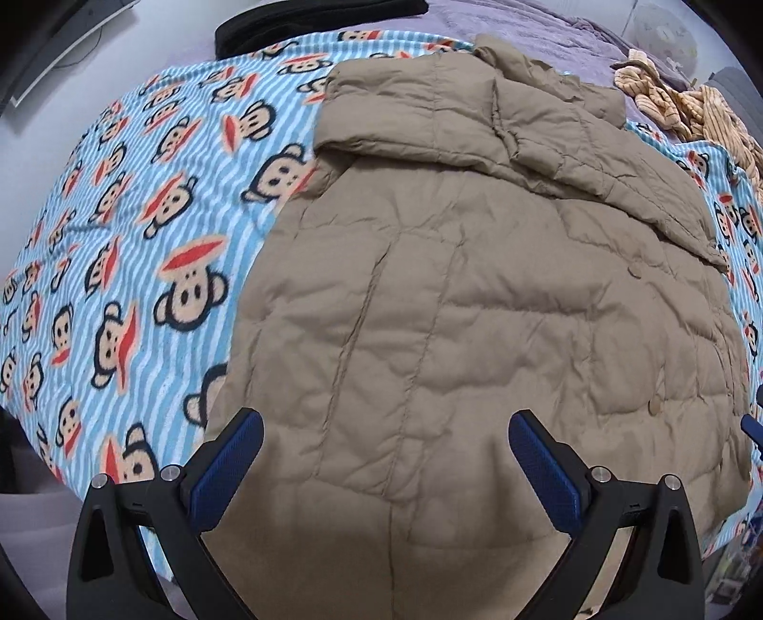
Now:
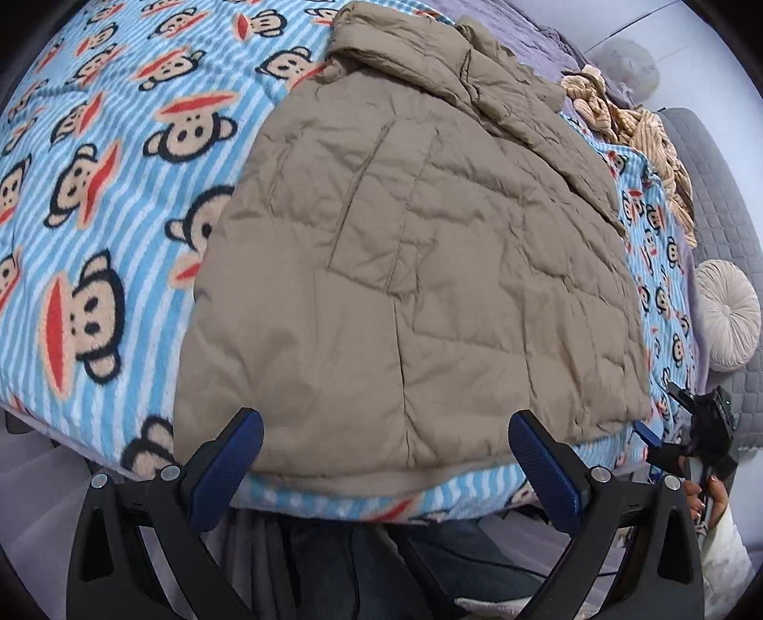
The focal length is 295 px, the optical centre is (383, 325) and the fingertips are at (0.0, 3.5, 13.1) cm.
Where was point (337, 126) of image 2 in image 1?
[313, 284]
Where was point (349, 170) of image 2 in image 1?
[335, 346]
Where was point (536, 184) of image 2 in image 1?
[613, 266]
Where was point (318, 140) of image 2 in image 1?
[288, 317]
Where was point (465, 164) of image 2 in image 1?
[498, 287]
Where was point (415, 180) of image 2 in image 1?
[425, 337]
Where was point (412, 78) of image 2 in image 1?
[419, 156]
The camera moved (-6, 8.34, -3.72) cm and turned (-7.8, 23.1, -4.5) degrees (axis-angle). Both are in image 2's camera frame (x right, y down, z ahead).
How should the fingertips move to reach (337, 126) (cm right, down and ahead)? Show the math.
Match in image 1: (313, 284)
Lens distortion: large, but it has little effect on this depth
Without the rotation = (313, 284) rotated by (7.8, -23.1, 4.5) degrees = (166, 216)
Parallax in x = 166 - 337 = -171 px
Pixels from centre = 166 - 383 = -217 px
Depth = (focal length · move right - pixels from centre · move ahead) / parallax = (295 · (-6) - (-217) · (-3.72)) / (-171) = (-1770 - 807.24) / (-171) = -2577.24 / (-171) = 15.1 cm
Right of the camera ≈ -2.9 cm
Down from the camera ≈ -12.4 cm
From the fingertips = (right, down, depth) - fingertips = (-2.9, -12.4, 15.1) - (0.0, 3.5, 13.1) = (-2.9, -15.9, 2.0) cm
Would the fingertips close on that exact spot? no
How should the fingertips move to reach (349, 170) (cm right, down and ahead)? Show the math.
Match in image 1: (335, 346)
Lens distortion: large, but it has little effect on this depth
Without the rotation = (335, 346) rotated by (7.8, -23.1, 4.5) degrees = (196, 296)
Parallax in x = 196 - 349 = -153 px
Pixels from centre = 196 - 383 = -187 px
Depth = (focal length · move right - pixels from centre · move ahead) / parallax = (295 · (-6) - (-187) · (-3.72)) / (-153) = (-1770 - 695.64) / (-153) = -2465.64 / (-153) = 16.1 cm
Right of the camera ≈ -2.1 cm
Down from the camera ≈ -9.5 cm
From the fingertips = (right, down, depth) - fingertips = (-2.1, -9.5, 16.1) - (0.0, 3.5, 13.1) = (-2.1, -13.0, 3.0) cm
Would the fingertips close on that exact spot? no
